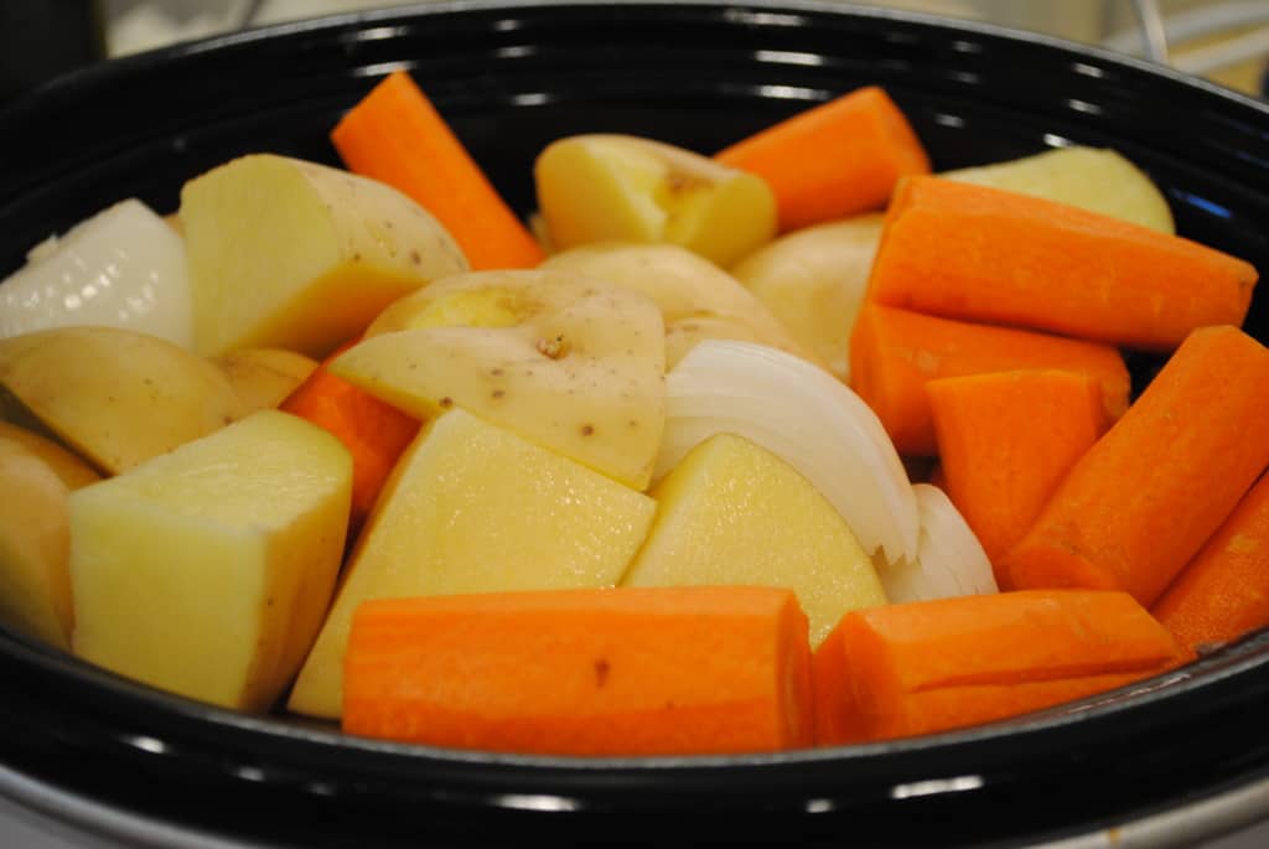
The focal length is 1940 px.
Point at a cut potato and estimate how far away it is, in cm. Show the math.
Pixel: (477, 534)
Endpoints: (293, 692), (601, 476)
Size in the image = √((601 - 293)² + (692 - 476)²) = 376 px
Actual size ≈ 6.4 cm
Depth = focal length · actual size / size in the image = 1940 · 6.4 / 376 = 33.0 cm
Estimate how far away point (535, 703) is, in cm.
28.9
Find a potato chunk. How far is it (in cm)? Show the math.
Pixel: (212, 560)
Endpoints: (105, 667), (333, 438)
Size in the image = √((333 - 105)² + (667 - 438)²) = 323 px
Actual size ≈ 5.2 cm
Depth = focal length · actual size / size in the image = 1940 · 5.2 / 323 = 31.2 cm
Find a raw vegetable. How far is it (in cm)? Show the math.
Pixel: (583, 671)
Endpoints: (347, 671), (807, 671)
Size in the image = 807 - 347 = 460 px
Actual size ≈ 6.9 cm
Depth = focal length · actual size / size in the image = 1940 · 6.9 / 460 = 29.1 cm
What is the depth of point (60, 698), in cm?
27.5
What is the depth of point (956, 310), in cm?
39.6
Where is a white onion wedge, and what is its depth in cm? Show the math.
Pixel: (796, 433)
Endpoints: (682, 360), (917, 519)
Size in the image = √((917 - 682)² + (519 - 360)²) = 284 px
Actual size ≈ 5.2 cm
Depth = focal length · actual size / size in the image = 1940 · 5.2 / 284 = 35.5 cm
